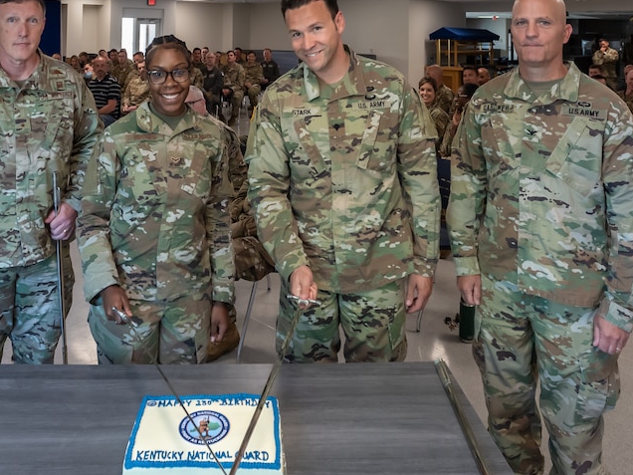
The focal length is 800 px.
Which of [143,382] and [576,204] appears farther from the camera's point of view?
[576,204]

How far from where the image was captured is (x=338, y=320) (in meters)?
2.51

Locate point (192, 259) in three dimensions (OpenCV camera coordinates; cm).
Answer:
(-38, 7, 242)

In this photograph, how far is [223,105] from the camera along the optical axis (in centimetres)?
1650

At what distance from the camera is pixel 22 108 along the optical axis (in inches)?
102

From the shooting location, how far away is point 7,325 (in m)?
2.66

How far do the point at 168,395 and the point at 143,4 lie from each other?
76.7 feet

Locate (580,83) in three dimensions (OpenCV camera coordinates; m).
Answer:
(0.73, -0.42, 2.24)

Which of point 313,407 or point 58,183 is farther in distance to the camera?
point 58,183

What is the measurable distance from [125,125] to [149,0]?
72.1 ft

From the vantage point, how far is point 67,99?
267cm

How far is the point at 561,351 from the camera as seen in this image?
7.47 ft

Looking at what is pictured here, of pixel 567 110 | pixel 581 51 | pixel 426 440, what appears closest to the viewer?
pixel 426 440

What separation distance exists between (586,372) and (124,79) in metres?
15.0

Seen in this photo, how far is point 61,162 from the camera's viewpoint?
2.65 metres

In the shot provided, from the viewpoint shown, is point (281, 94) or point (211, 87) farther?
point (211, 87)

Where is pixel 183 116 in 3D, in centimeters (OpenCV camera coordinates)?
(-40, -36, 239)

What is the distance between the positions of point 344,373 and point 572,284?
2.65 feet

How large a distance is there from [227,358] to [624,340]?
7.91ft

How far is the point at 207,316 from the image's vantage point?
8.18ft

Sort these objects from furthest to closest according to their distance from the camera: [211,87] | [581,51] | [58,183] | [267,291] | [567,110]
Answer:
[581,51] → [211,87] → [267,291] → [58,183] → [567,110]

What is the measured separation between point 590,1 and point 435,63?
4.26 meters

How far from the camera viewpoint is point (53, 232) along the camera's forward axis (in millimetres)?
2619
